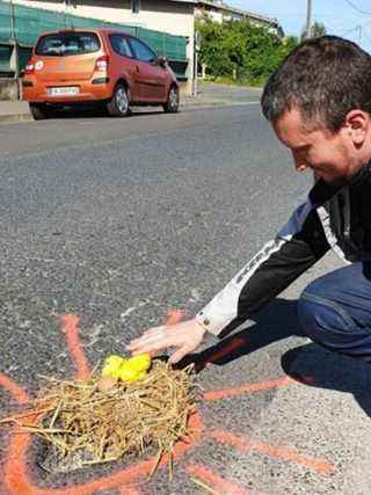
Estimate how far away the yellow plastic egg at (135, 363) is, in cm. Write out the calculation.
Edges: (124, 363), (150, 364)
Actual size ≈ 8.8 cm
Apparent size = √((150 − 124)² + (364 − 363)²) = 26 px
Focal length ≈ 700 px
Distance from the camera = focal length × actual size ÷ apparent size = 700 × 8.8 ÷ 26 = 236.9 cm
